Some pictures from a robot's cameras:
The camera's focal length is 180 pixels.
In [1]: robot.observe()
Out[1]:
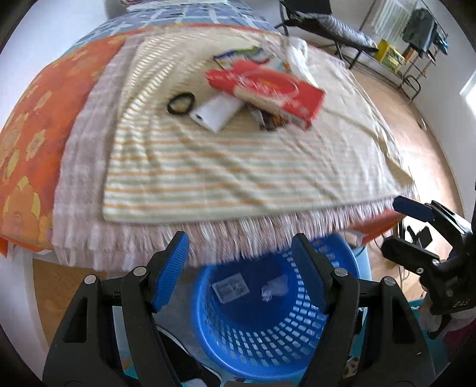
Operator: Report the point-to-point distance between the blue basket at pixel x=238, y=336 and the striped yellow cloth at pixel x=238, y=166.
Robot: Around 32.7 centimetres
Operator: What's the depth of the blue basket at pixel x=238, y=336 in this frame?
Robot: Around 27.6 centimetres
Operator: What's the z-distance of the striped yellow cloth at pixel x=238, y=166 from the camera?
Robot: Around 19.1 centimetres
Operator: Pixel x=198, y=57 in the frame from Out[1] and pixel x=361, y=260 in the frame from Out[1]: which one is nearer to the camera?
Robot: Pixel x=198, y=57 in the frame from Out[1]
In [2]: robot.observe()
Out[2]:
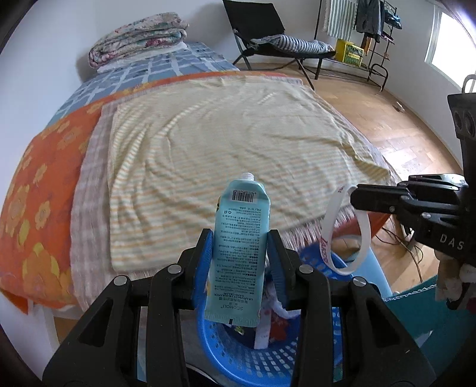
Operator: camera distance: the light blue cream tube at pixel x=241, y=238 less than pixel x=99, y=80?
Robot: Yes
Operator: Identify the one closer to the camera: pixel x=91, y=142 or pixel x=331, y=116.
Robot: Pixel x=91, y=142
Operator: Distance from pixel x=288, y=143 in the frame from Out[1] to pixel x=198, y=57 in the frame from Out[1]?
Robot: Around 23.0 centimetres
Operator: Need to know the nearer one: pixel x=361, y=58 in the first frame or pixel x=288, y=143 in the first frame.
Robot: Pixel x=288, y=143 in the first frame
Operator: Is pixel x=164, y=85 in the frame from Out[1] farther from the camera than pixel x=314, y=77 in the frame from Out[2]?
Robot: No
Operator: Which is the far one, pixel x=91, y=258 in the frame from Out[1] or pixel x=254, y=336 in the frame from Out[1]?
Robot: Pixel x=254, y=336 in the frame from Out[1]
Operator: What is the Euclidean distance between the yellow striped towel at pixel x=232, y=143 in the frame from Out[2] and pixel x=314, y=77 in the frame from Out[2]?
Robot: Around 178.2 centimetres
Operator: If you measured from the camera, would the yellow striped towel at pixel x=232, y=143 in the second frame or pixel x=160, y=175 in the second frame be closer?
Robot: Pixel x=160, y=175 in the second frame
